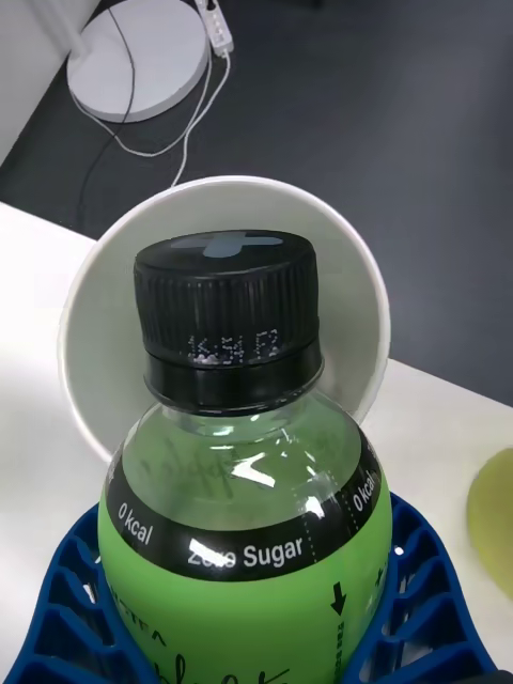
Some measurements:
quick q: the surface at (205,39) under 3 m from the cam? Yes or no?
yes
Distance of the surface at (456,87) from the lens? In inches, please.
53.3 in
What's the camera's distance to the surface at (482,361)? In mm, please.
1113 mm
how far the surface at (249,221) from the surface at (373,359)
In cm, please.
14.5 cm
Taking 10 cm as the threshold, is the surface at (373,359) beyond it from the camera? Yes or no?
yes
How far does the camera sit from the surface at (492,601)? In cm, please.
38.5 cm
